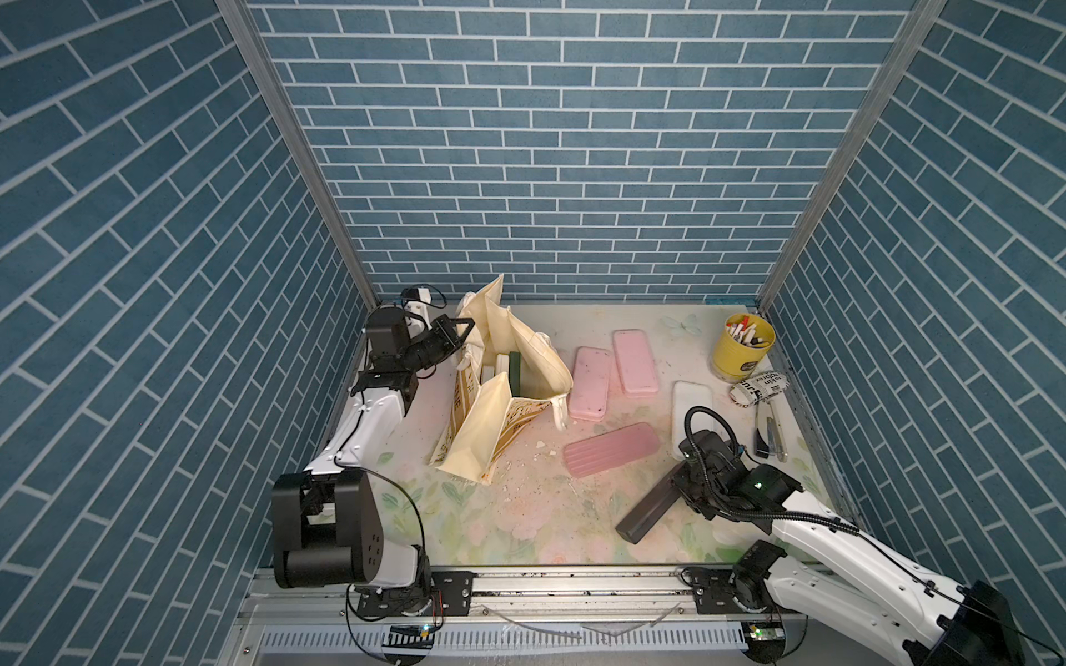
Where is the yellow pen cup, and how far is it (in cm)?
(744, 339), 101.6 cm
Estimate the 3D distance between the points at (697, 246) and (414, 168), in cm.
74.6
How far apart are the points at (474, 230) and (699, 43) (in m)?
0.634
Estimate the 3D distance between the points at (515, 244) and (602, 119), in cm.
38.4
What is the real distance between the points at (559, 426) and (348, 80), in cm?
79.3
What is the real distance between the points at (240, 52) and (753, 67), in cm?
95.4
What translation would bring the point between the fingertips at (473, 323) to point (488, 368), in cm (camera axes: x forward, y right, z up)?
13.2, 0.8, -10.3
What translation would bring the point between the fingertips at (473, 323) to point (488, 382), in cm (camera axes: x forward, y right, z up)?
-12.9, 5.1, -10.7
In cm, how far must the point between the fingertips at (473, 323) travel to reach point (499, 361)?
17.6
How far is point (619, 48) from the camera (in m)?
0.763
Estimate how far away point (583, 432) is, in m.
0.971
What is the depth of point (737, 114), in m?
0.857
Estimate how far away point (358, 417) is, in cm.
54.2
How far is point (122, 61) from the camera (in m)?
0.536
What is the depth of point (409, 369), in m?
0.673
